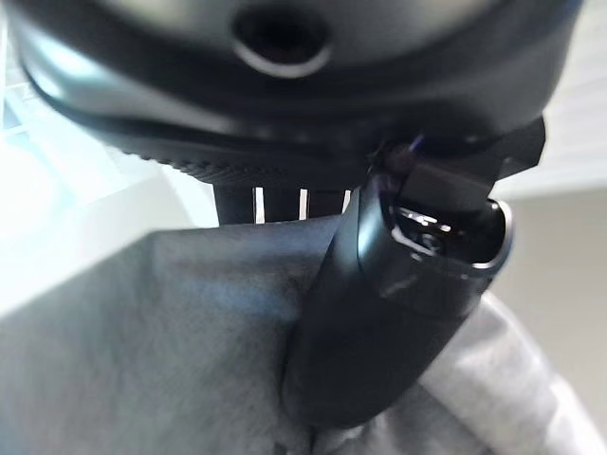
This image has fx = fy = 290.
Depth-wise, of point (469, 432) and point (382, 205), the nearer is point (382, 205).
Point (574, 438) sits 10.2 cm from the camera.
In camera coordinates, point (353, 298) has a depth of 6.7 cm.
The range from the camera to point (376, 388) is 7.5 cm.
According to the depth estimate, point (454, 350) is 8.7 cm from the camera.
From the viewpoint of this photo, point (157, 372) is 8.4 cm away.
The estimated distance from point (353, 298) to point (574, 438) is 10.8 cm.
